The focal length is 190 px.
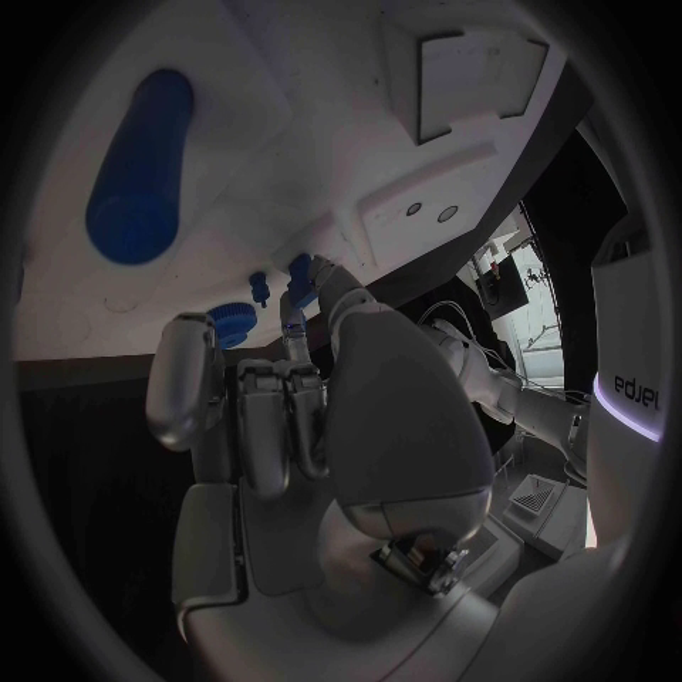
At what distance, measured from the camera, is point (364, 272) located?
0.21 metres

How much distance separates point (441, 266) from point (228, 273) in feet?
1.29

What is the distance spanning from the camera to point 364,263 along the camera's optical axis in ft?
0.63

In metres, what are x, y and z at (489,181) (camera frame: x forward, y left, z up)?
(0.116, -0.137, 0.113)

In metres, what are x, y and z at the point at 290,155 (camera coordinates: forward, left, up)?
(0.065, 0.019, 0.061)

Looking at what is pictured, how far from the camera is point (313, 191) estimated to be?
0.09 m

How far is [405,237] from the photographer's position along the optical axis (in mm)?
169

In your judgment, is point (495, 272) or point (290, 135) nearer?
point (290, 135)

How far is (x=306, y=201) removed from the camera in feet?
0.31

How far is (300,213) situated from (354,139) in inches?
1.81

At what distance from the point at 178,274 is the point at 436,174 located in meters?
0.17

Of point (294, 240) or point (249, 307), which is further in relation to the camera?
point (249, 307)

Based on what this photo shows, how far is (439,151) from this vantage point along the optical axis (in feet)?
0.27

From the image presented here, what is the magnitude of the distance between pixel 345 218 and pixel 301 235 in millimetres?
31

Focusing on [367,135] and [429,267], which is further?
[429,267]

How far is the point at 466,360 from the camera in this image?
339mm

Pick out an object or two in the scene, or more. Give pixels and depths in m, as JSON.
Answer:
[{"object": "board", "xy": [272, 213], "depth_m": 0.092}]

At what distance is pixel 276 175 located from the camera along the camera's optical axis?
0.233 ft
